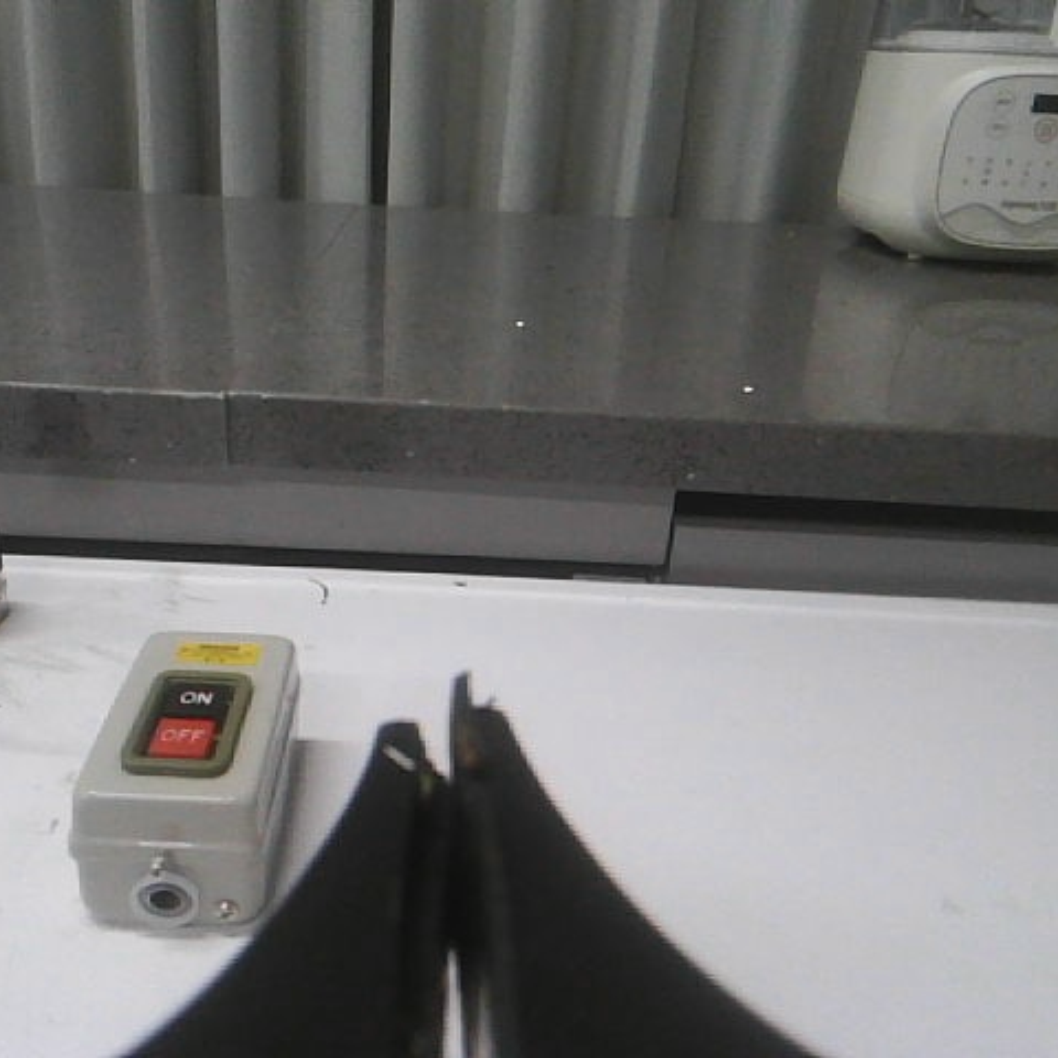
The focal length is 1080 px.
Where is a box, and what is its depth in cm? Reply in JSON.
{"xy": [186, 776], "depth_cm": 32.5}
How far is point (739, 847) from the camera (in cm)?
38.0
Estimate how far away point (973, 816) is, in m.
0.399
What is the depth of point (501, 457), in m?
0.524
